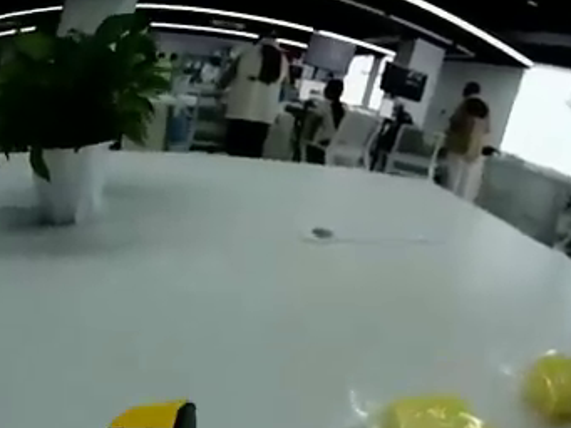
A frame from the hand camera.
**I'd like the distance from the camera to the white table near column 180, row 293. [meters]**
The white table near column 180, row 293 sits about 0.405m away.

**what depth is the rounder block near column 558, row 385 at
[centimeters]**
24.3cm or so.

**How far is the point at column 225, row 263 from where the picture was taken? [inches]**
19.2in.

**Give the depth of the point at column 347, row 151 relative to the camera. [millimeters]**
I'd say 2896mm.

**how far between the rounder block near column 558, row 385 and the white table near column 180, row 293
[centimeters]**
43.0cm

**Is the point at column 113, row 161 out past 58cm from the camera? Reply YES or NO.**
YES

